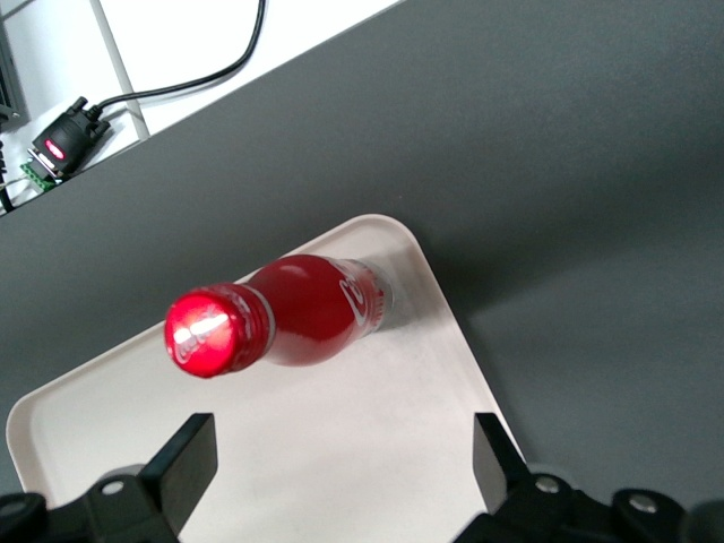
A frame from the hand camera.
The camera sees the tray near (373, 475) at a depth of twelve inches.
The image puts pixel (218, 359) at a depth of five inches.
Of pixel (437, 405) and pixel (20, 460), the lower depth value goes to pixel (437, 405).
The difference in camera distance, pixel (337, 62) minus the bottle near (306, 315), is six inches.
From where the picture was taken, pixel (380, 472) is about twelve inches away.
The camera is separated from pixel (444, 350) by twelve inches.
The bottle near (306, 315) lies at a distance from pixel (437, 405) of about six inches.
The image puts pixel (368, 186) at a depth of twelve inches.
